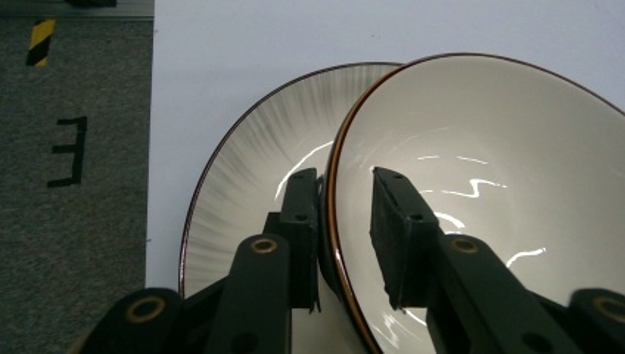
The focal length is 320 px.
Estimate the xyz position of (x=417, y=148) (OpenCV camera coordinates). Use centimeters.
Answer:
(4.7, -1.3, 14.5)

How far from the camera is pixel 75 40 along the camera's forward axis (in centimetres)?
91.0

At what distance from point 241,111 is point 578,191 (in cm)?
15.9

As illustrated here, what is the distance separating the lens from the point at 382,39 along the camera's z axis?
0.694 ft

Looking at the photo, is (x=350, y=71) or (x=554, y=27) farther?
(x=554, y=27)

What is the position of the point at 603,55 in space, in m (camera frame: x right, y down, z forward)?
(0.222, -0.093, 0.243)

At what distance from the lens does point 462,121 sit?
14.0 cm

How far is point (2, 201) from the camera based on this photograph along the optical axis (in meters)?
0.699

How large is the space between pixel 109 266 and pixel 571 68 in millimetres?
808

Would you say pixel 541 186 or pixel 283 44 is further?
pixel 283 44

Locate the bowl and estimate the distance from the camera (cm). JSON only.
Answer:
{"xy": [478, 183], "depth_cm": 15.6}

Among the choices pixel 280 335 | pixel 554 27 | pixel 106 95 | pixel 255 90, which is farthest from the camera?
pixel 106 95

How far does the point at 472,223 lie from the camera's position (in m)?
0.153

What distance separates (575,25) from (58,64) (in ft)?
3.639

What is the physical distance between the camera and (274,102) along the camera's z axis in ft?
0.457

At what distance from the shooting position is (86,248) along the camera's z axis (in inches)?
26.86

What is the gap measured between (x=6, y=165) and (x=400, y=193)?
977 mm

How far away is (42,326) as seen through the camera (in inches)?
24.13

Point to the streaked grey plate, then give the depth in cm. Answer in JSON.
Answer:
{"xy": [243, 177], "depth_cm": 13.3}
